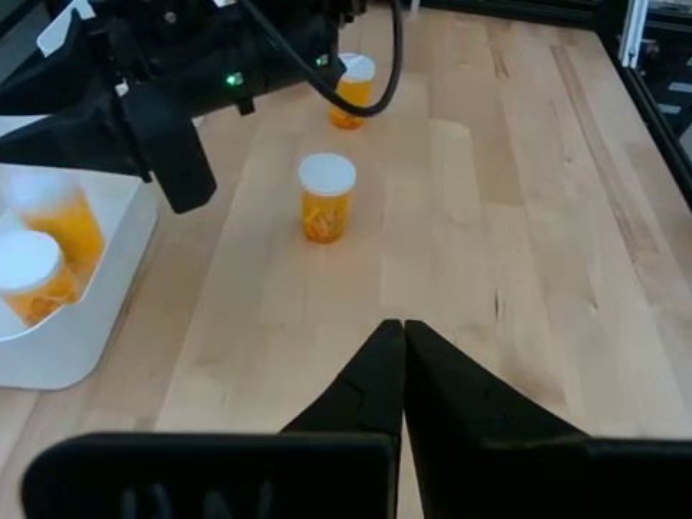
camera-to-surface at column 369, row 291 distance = 15.1 inches
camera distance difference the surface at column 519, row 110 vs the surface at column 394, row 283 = 7.4 inches
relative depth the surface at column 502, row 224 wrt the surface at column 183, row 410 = 5.4 inches
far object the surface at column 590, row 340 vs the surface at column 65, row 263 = the surface at column 590, row 340
